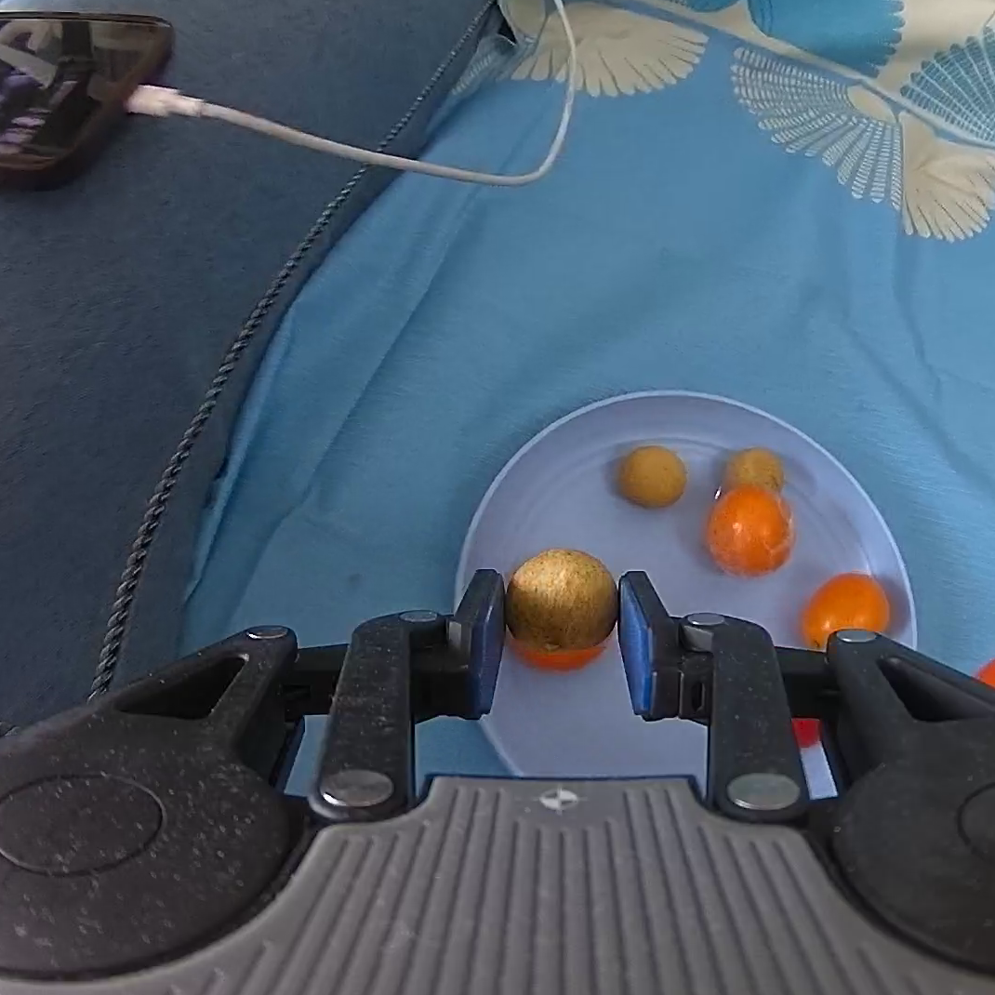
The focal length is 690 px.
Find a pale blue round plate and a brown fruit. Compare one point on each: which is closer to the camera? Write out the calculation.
Pale blue round plate: at (550, 723), depth ≈ 23.6 cm
Brown fruit: at (654, 475), depth ≈ 28.0 cm
Comparison: 23.6 < 28.0
Closer: pale blue round plate
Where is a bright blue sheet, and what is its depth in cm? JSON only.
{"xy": [684, 253], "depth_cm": 37.1}
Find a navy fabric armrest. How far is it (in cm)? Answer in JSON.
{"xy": [33, 350], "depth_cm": 15.0}
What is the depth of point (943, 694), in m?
0.07
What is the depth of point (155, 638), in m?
0.21
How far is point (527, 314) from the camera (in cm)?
33.4
